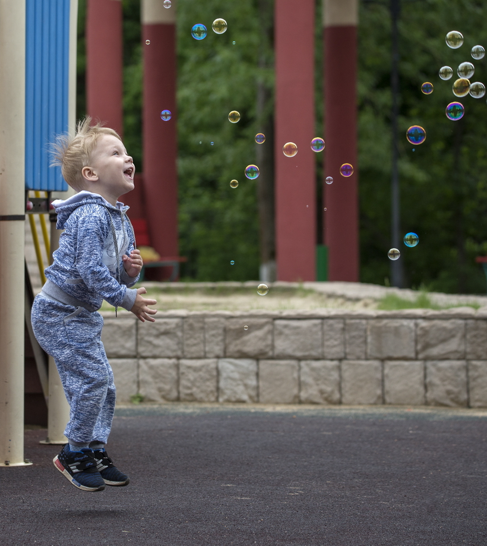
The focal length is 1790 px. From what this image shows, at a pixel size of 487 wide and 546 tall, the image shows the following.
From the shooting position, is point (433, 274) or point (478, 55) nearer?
point (478, 55)

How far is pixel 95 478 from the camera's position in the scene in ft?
24.8

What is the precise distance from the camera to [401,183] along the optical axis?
4797 centimetres

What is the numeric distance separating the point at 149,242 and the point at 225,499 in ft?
85.4

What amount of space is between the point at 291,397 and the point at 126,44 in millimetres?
47446

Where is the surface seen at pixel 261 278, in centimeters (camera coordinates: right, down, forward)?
(43, 13, 4249)

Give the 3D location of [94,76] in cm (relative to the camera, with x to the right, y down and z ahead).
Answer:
(-270, -356, 3235)

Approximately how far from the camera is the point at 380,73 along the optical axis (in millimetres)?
52675

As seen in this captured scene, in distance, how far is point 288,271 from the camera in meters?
26.2

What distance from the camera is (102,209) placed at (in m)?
7.68

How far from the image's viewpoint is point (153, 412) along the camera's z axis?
1407 cm

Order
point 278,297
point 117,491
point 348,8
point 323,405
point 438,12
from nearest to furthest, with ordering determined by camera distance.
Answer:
point 117,491 < point 323,405 < point 278,297 < point 348,8 < point 438,12

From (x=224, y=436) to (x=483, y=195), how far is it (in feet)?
109

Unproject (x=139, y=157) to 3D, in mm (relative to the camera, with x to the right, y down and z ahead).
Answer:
(-3469, -3855, 59431)

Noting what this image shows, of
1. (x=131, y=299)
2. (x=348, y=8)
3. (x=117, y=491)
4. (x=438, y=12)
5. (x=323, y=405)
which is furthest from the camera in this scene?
(x=438, y=12)

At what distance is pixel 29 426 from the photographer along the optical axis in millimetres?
12717

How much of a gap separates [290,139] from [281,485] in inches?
682

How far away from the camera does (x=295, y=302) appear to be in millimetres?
20687

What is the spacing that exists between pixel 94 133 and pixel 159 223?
26.1m

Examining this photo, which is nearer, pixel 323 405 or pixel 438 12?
pixel 323 405

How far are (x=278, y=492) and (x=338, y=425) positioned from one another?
13.5ft

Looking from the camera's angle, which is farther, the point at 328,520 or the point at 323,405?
the point at 323,405

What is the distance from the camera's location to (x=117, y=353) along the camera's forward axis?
15.2 m
